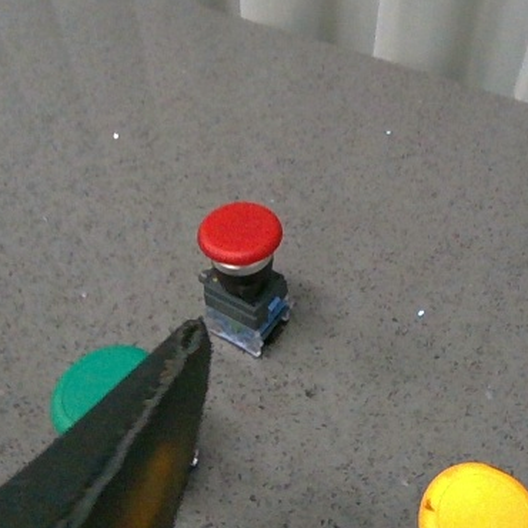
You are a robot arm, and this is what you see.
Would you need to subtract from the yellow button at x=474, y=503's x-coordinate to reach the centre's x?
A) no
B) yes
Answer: B) yes
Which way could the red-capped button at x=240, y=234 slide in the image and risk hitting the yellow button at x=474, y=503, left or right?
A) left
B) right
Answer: B) right
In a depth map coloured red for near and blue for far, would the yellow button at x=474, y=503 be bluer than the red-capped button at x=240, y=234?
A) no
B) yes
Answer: A) no
